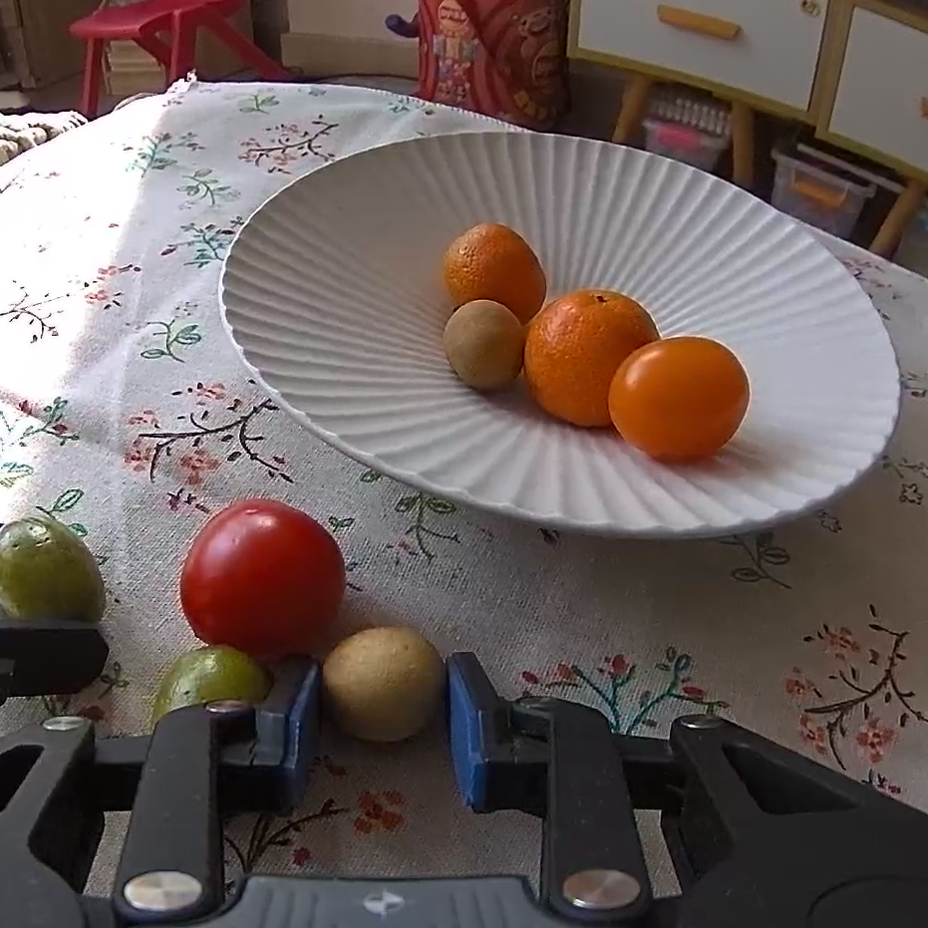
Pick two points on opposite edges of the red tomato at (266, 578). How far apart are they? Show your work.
Physical size ≈ 3.7 cm
Edges: (185, 558), (342, 597)
Size in the image = √((342 − 185)² + (597 − 558)²) = 162 px
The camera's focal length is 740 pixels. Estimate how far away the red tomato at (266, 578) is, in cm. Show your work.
Distance from the camera = focal length × physical size / size in the image = 740 × 3.7 / 162 = 16.9 cm
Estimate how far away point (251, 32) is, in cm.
149.9
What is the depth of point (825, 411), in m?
0.183
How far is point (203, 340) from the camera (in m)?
0.248
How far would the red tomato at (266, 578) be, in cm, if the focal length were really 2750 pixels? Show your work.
Distance from the camera = focal length × physical size / size in the image = 2750 × 3.7 / 162 = 62.8 cm
